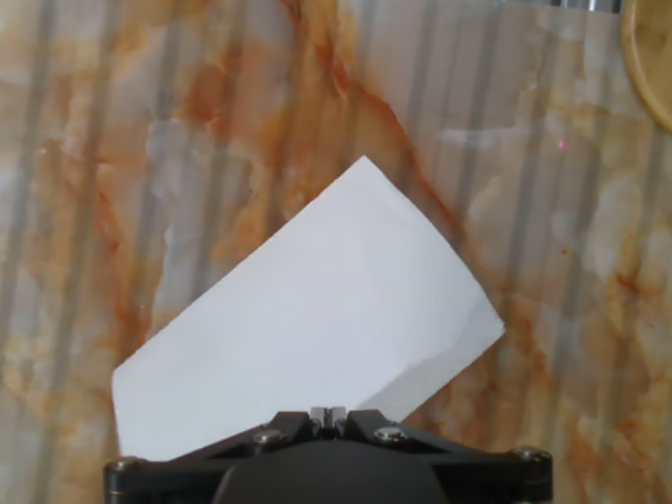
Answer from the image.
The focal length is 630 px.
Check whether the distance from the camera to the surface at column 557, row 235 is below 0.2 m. Nope
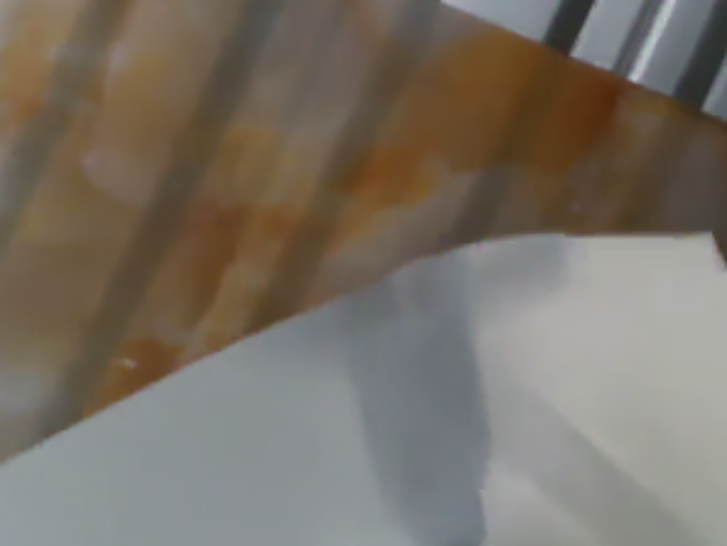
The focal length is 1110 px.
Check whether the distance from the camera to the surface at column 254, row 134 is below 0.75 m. Yep
